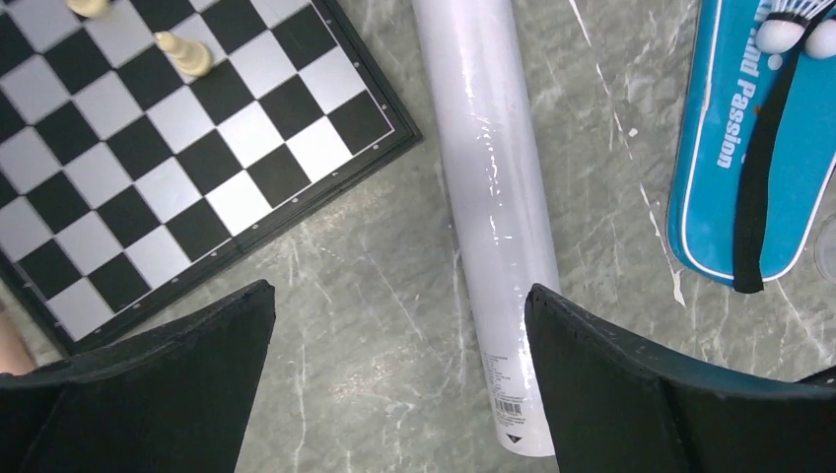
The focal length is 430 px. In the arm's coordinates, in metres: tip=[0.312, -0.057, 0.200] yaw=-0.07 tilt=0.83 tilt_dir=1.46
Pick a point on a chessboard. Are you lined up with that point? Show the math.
Chessboard: pixel (149, 148)
Spot straight below the gripper: (399, 247)
Error right in the picture ≈ -0.181 m
Error up in the picture ≈ 0.073 m
Picture right, in the arm's axes = (cos(yaw), sin(yaw)) = (cos(-0.07), sin(-0.07)) = (0.998, -0.070)
Picture up, in the arm's axes = (-sin(yaw), cos(yaw)) = (0.070, 0.998)
Move = error right · picture right + error up · picture up = -0.181 · (0.998, -0.070) + 0.073 · (0.070, 0.998) = (-0.176, 0.086) m
New position = tip + move = (0.312, -0.057) + (-0.176, 0.086) = (0.136, 0.029) m
Distance to move = √((-0.176)² + 0.086²) = 0.196 m
Lined up (within 0.02 m)? 0.196 ≥ 0.02, so no
